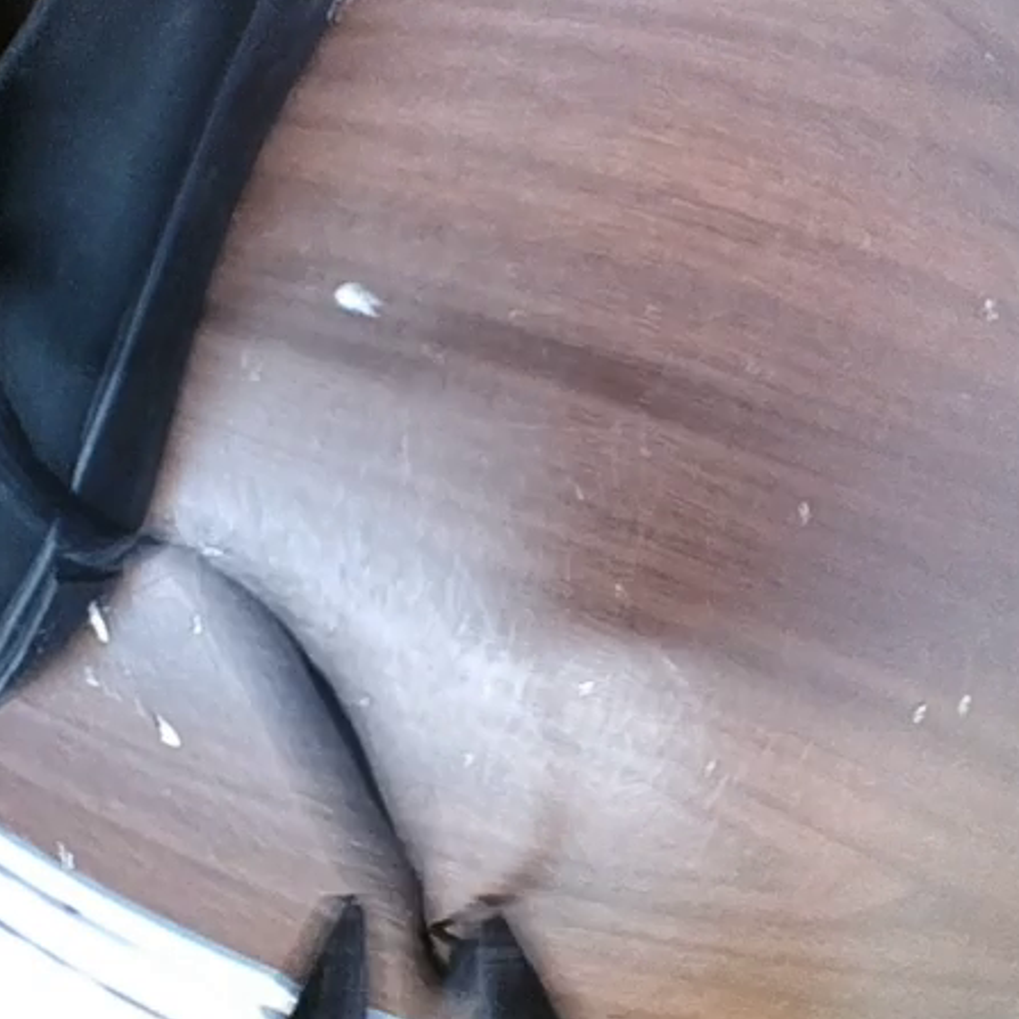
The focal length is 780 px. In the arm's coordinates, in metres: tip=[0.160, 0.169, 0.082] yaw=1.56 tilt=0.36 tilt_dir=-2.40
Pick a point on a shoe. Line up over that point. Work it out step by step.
Shoe: pixel (74, 124)
Where the gripper would land: (504, 710)
Error right in the picture ≈ -0.068 m
Error up in the picture ≈ 0.119 m
Picture right, in the arm's axes = (cos(yaw), sin(yaw)) = (cos(1.56), sin(1.56)) = (0.011, 1.000)
Picture up, in the arm's axes = (-sin(yaw), cos(yaw)) = (-1.000, 0.011)
Move = error right × picture right + error up × picture up = -0.068 × (0.011, 1.000) + 0.119 × (-1.000, 0.011) = (-0.120, -0.067) m
New position = tip + move = (0.160, 0.169) + (-0.120, -0.067) = (0.040, 0.102) m
Length of the move = √((-0.120)² + (-0.067)²) = 0.137 m
Lined up before the move (within 0.02 m)? 0.137 ≥ 0.02, so no
